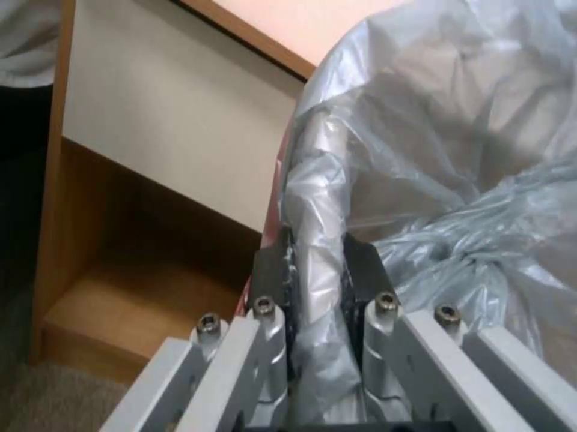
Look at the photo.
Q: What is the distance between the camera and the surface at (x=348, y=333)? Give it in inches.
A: 4.0
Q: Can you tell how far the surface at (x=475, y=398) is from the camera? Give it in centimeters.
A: 6.1
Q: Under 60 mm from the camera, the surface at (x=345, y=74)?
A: No
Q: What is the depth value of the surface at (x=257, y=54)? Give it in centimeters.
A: 31.3
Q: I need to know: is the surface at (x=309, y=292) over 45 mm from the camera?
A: Yes
